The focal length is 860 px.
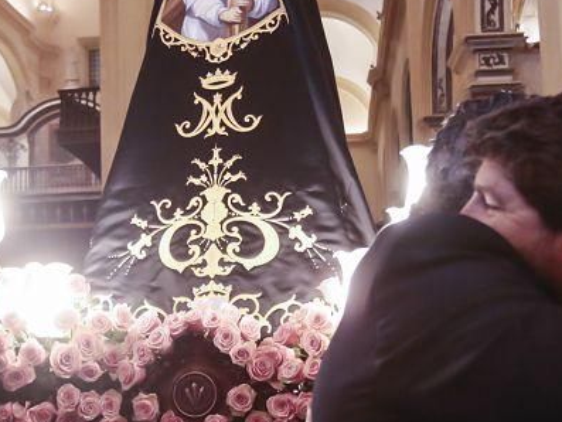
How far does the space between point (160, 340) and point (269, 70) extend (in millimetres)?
1052

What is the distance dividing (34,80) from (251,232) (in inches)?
839

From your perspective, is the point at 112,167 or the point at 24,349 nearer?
the point at 24,349

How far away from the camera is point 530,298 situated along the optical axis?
0.89 meters

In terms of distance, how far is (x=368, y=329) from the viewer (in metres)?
1.03

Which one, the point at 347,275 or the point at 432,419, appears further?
the point at 347,275

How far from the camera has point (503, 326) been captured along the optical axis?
86 centimetres

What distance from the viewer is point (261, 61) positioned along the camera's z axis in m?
2.83

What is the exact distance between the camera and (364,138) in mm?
26515

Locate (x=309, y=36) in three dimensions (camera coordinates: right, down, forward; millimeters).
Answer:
(91, -575, 2896)

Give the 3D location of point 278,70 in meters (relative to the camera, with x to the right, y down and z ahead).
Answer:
(-0.01, -0.45, 2.83)

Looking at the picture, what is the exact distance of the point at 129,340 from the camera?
86.5 inches

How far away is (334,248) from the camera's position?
2.63 meters

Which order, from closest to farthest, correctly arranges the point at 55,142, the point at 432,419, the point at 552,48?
the point at 432,419
the point at 552,48
the point at 55,142

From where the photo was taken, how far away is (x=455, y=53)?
7600 mm

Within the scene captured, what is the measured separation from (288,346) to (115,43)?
1013 centimetres

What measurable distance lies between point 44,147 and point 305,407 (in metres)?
15.6

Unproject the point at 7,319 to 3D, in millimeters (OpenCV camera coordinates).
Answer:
(-739, 293, 2285)

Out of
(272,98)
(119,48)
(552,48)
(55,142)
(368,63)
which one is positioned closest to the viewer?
(272,98)

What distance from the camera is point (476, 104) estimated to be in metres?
2.00

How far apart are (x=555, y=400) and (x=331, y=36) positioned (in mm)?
27204

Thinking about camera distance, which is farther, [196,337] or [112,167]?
[112,167]

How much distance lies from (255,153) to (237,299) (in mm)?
480
